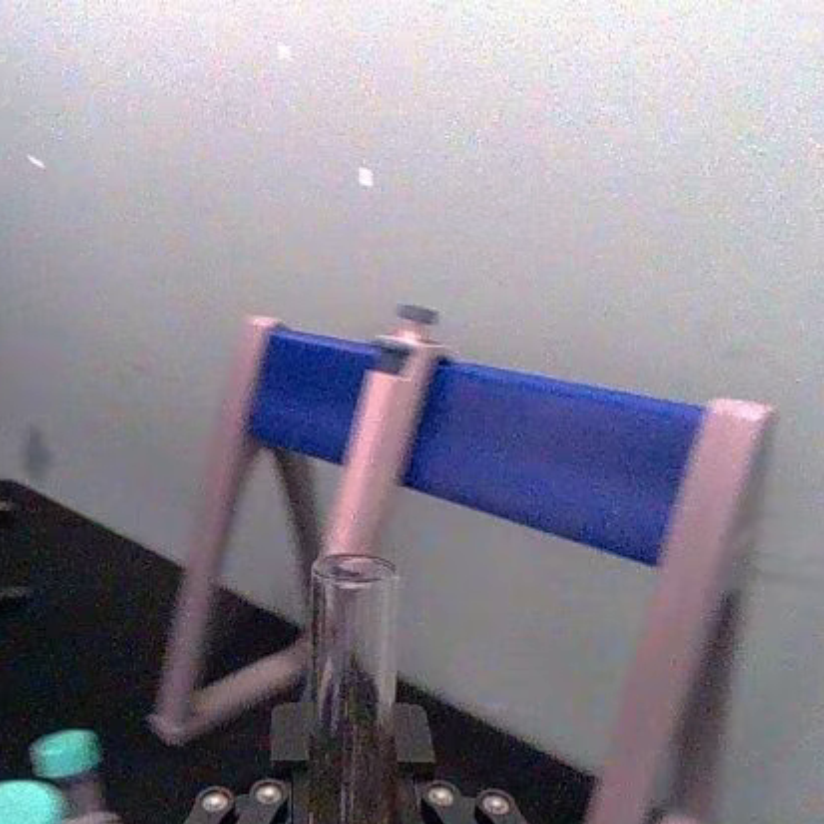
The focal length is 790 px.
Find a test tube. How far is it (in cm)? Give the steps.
Location: (354, 587)
Opposite edges: (314, 720), (392, 720)
Size in pixels = 392 − 314 = 78 px
Actual size ≈ 1.4 cm
Depth = focal length × actual size / size in pixels = 790 × 1.4 / 78 = 14.2 cm
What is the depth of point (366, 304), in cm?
55.7
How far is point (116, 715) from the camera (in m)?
0.543
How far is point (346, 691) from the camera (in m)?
0.139
